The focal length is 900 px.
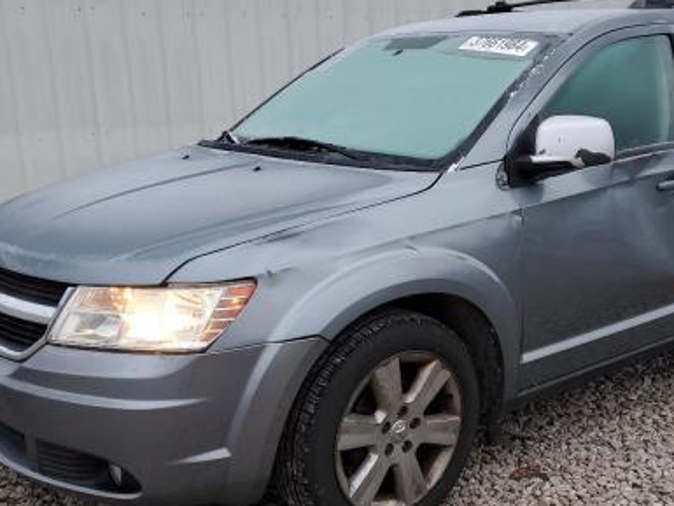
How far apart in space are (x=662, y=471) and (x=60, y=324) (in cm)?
223

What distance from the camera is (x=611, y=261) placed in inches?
130

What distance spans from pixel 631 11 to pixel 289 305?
2088 mm

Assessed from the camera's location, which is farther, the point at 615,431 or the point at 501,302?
the point at 615,431

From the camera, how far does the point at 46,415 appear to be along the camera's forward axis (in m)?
2.57

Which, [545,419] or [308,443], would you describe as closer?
[308,443]

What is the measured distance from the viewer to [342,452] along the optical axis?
2761mm

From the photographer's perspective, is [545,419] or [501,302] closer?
[501,302]

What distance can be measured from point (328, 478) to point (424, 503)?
451mm

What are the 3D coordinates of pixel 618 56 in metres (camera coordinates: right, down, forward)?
(1.11, -0.77, 3.47)

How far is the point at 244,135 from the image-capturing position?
3.83 meters

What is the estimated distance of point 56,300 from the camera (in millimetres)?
2651

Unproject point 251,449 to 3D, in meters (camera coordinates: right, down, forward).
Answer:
(-0.24, 0.56, 2.55)

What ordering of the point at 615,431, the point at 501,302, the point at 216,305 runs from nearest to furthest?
the point at 216,305
the point at 501,302
the point at 615,431

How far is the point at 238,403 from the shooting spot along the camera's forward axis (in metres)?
2.51

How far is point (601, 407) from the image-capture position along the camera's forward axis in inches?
155

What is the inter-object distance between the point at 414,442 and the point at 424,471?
168 millimetres

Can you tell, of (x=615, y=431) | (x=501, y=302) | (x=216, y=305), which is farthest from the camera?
(x=615, y=431)

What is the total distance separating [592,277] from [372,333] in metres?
1.02

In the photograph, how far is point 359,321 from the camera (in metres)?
2.71

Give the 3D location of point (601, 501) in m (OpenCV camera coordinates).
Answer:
(0.94, 0.89, 3.11)

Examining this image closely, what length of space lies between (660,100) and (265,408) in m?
2.16

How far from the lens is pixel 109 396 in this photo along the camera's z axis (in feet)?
8.09
